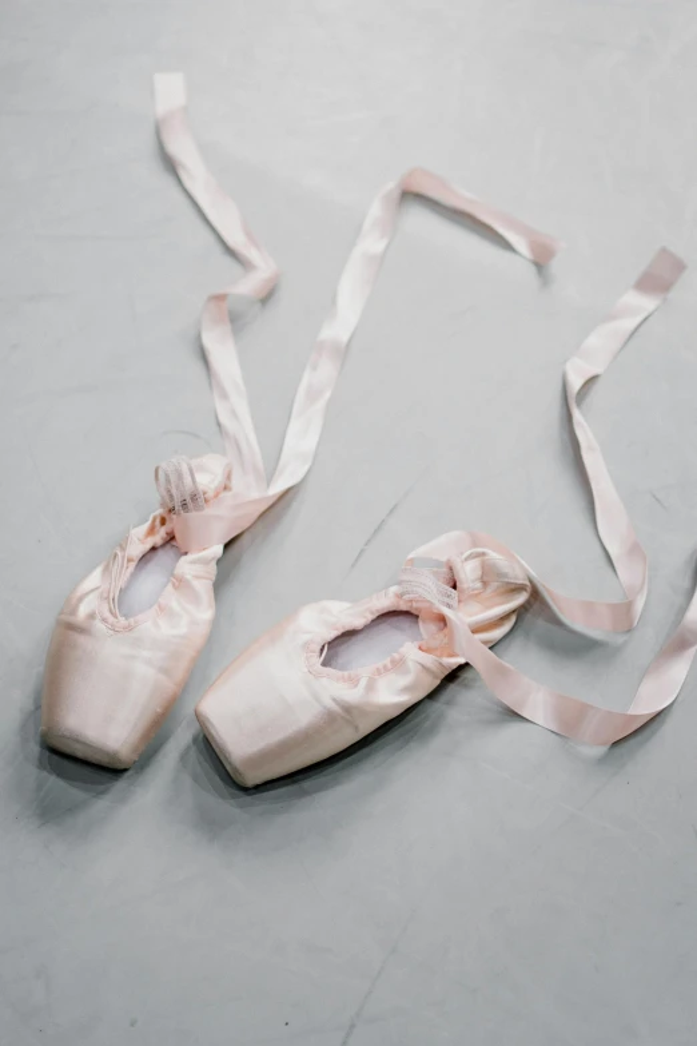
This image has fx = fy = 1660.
- the pair of ballet pointe shoes distance from viewpoint: 824 millimeters
